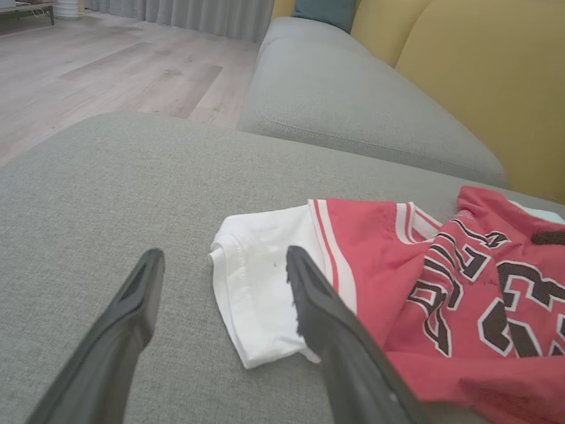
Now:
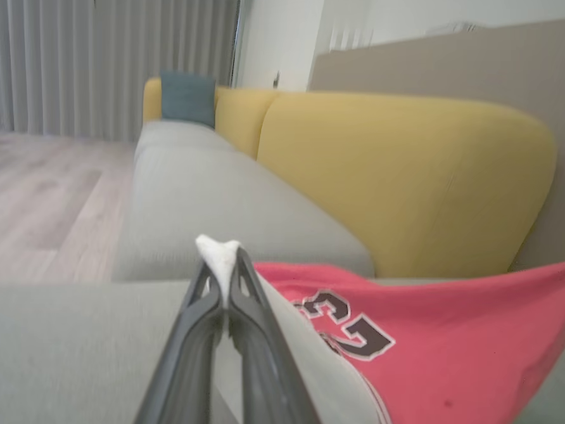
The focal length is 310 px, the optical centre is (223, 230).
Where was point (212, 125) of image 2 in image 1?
[348, 29]
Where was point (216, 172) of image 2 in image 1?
[348, 69]
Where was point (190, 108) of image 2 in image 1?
[327, 6]
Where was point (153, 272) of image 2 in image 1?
[273, 140]
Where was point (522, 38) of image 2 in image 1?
out of view
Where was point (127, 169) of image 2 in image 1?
[246, 69]
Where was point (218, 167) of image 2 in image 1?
[351, 65]
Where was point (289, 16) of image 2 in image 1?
out of view
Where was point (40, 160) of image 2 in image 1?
[167, 49]
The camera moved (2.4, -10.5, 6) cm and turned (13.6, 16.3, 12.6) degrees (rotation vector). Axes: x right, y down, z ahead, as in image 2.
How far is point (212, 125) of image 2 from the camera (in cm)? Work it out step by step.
In image 1: (348, 29)
Lens distortion: small
Without the rotation = (348, 29) rotated by (-13.6, -16.3, -12.6) degrees = (215, 118)
Shift in y = 118 − 125 = -7 px, too small to triangulate
Estimated depth ≈ 267.1 cm
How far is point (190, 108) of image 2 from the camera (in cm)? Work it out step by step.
In image 1: (327, 6)
Lens distortion: too large to triangulate
Estimated depth ≈ 257.3 cm
